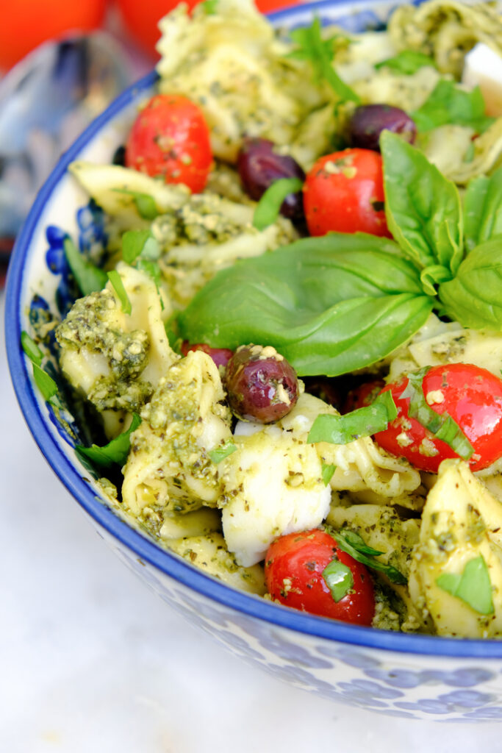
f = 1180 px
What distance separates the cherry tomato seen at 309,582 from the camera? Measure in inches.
8.8 in
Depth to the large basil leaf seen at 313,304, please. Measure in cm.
25.6 cm
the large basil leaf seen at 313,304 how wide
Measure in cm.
2.9 cm
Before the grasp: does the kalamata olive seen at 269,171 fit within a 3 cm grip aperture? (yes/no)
Yes
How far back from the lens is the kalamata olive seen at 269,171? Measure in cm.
28.8 cm
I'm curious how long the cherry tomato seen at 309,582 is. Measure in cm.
2.4 cm
